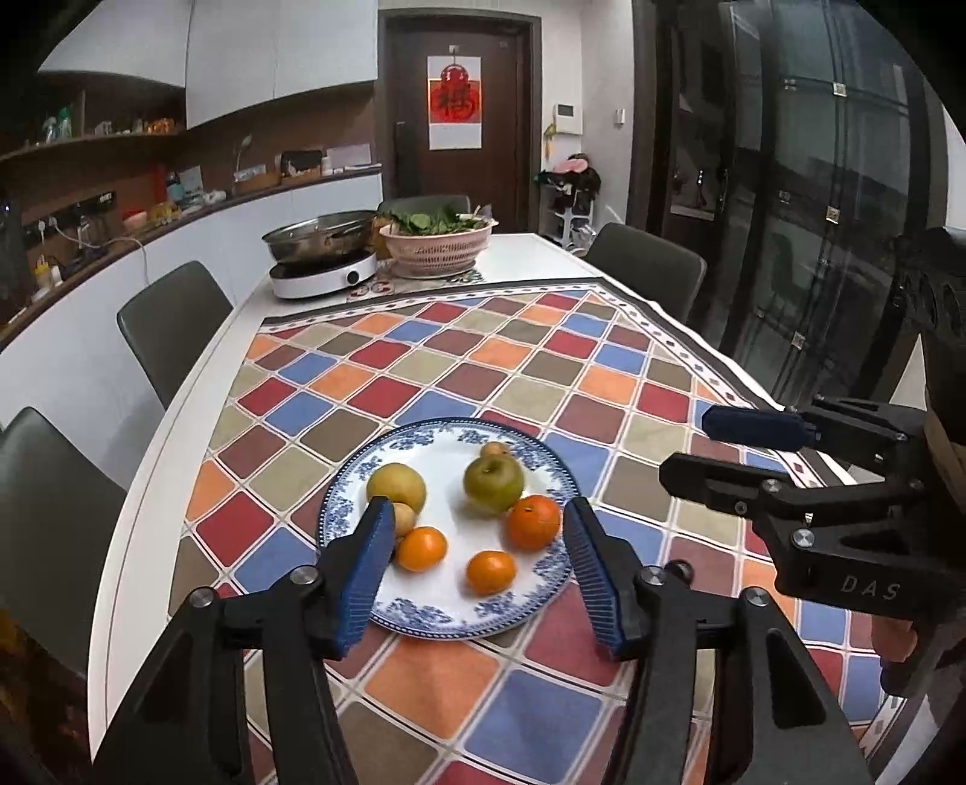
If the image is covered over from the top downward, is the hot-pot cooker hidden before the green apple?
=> yes
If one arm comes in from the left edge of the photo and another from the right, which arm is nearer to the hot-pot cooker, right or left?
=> left
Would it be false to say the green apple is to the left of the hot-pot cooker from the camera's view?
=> yes
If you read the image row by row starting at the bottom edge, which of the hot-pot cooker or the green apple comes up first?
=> the green apple
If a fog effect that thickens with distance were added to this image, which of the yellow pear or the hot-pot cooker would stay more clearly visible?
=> the yellow pear
